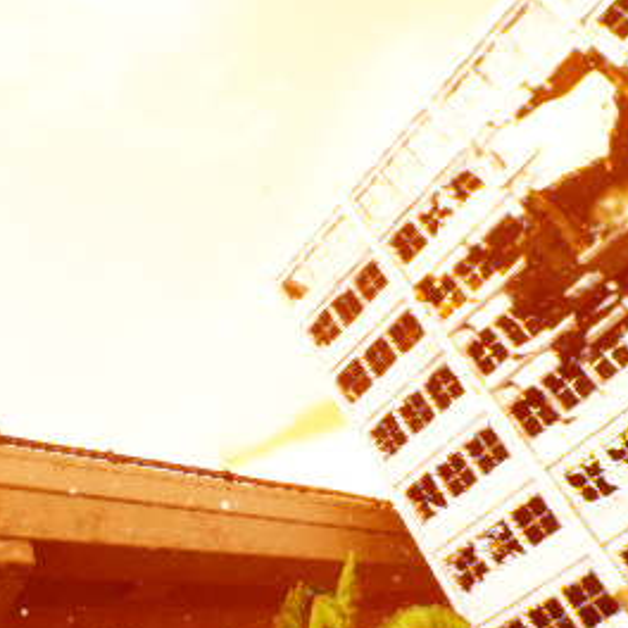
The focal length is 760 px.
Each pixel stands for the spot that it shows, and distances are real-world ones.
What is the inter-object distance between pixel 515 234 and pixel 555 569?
624 inches

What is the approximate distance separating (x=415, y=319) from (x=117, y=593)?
16.7 m

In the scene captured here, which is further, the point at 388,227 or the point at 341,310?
the point at 341,310

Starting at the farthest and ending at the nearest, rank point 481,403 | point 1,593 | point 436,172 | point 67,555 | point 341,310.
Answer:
1. point 341,310
2. point 436,172
3. point 481,403
4. point 67,555
5. point 1,593

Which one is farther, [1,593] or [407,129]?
[407,129]

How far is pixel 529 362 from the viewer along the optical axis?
27.3 m

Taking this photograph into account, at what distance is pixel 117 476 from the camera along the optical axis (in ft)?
74.8

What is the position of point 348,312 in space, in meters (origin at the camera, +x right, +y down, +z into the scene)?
(1.37, 0.23, 35.98)

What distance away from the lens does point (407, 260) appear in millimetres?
35295

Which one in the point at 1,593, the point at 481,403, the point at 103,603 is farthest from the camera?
the point at 481,403

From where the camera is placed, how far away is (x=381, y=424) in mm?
30459

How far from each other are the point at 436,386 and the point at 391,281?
4.62 meters

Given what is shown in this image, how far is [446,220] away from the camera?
113ft

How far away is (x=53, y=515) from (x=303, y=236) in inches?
763

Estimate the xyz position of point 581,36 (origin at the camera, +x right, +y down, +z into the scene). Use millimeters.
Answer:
(8813, -9003, 29548)

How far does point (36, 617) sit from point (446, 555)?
14358 mm

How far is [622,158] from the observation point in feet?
121

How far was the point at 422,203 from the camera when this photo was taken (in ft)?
106

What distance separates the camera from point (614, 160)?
36.7 meters

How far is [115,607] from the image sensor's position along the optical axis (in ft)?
78.1

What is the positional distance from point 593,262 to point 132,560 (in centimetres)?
1868

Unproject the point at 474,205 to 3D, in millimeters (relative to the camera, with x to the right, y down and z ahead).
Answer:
(5717, -3671, 30492)

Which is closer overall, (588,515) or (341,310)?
(588,515)
